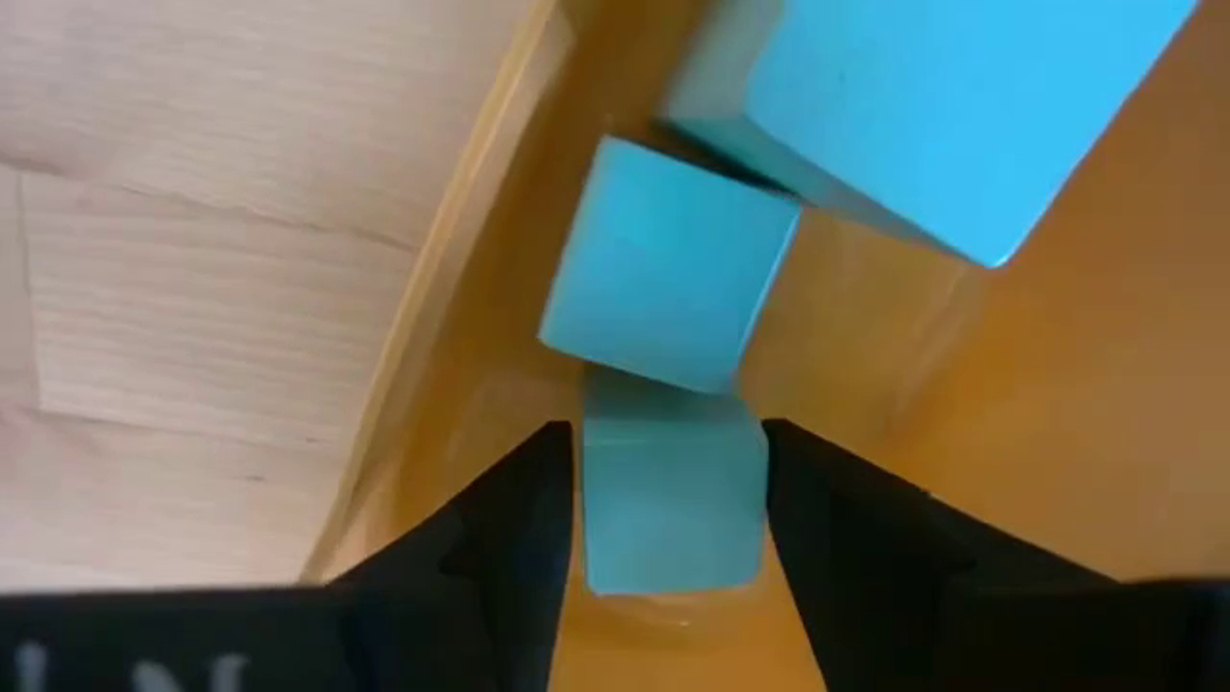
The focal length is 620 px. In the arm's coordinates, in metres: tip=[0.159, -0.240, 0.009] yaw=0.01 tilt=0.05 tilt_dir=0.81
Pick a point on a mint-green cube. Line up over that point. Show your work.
Mint-green cube: at (669, 519)
Going straight down, the gripper lands at: (672, 446)
Gap right in the picture: about -0.002 m
Gap up in the picture: about -0.005 m
Picture right, in the arm's axes = (cos(yaw), sin(yaw)) = (cos(0.01), sin(0.01)) = (1.000, 0.010)
Picture up, in the arm's axes = (-sin(yaw), cos(yaw)) = (-0.010, 1.000)
Move = gap right * picture right + gap up * picture up = -0.002 * (1.000, 0.010) + (-0.005) * (-0.010, 1.000) = (-0.002, -0.005) m
Target = tip + move = (0.159, -0.240) + (-0.002, -0.005) = (0.157, -0.245) m
Length of the move = sqrt((-0.002)^2 + (-0.005)^2) = 0.005 m
Lined up before the move (within 0.02 m)? 0.005 < 0.02, so yes
